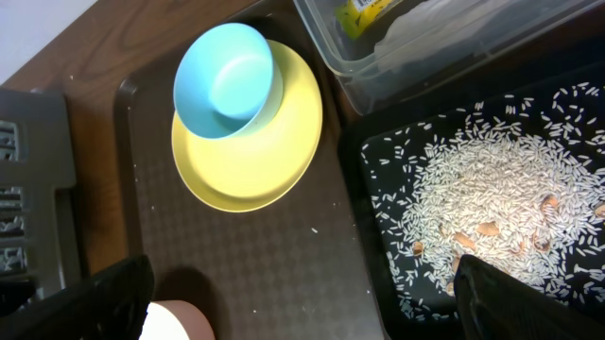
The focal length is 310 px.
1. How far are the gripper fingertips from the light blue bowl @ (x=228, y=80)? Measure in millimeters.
300
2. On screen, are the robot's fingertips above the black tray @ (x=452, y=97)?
no
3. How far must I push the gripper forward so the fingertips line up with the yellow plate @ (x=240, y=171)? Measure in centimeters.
22.9
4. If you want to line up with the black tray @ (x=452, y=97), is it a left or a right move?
right
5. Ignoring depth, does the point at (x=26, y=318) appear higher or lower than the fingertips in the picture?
lower
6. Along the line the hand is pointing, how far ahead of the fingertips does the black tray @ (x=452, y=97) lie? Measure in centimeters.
18.9
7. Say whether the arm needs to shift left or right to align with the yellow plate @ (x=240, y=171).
left
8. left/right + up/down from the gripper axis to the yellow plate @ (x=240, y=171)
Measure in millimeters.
left: 65, down: 69
